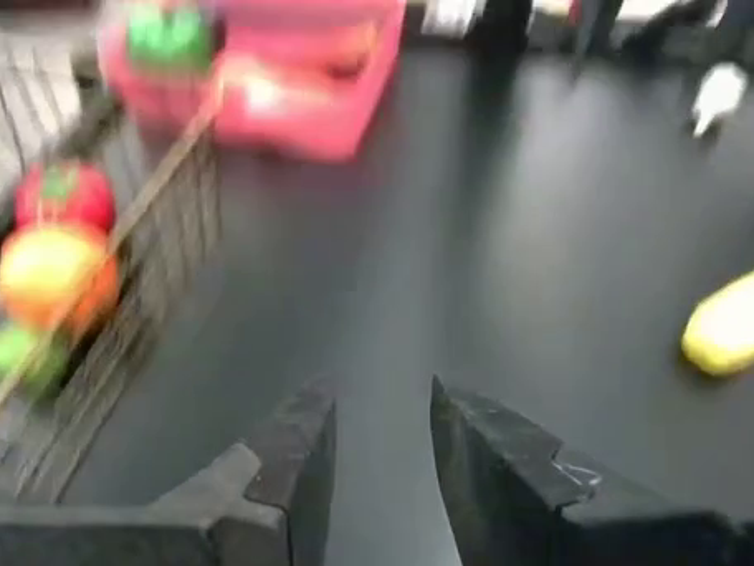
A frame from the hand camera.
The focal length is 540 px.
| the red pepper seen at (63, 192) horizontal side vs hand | Left. |
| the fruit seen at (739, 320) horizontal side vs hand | Right. |
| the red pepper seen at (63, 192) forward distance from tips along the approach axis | 0.294 m. |
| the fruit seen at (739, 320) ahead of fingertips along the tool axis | 0.205 m. |
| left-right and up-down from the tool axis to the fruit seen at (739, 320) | Right: 0.236 m, then down: 0.065 m. |
